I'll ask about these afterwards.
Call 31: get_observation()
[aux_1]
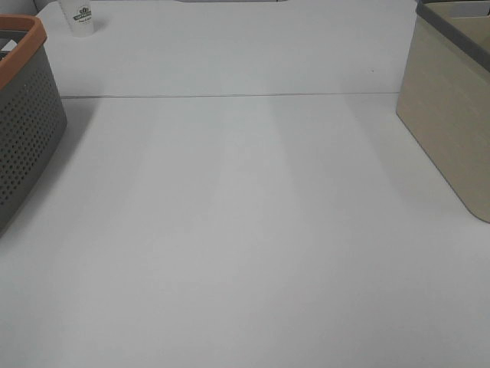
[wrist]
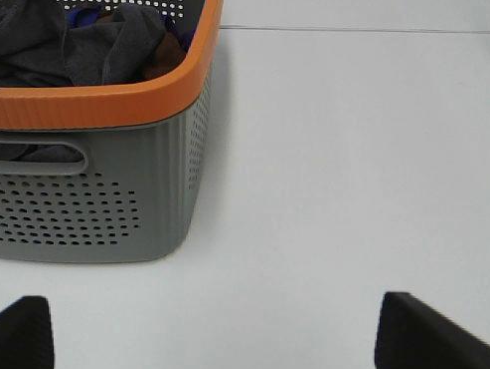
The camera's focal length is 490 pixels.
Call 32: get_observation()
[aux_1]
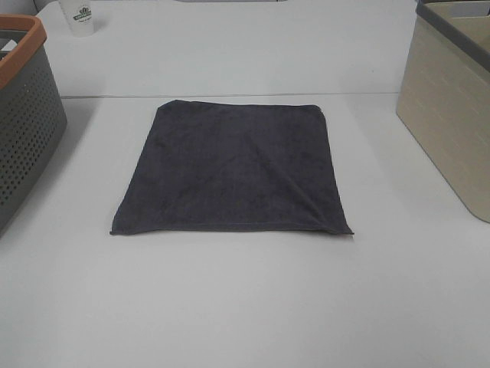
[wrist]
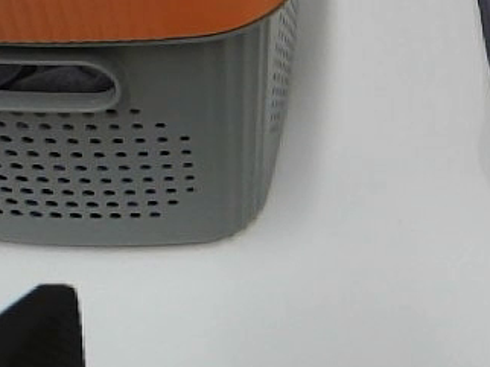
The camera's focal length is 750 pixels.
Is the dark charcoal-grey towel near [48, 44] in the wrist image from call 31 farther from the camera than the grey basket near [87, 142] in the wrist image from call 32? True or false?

True

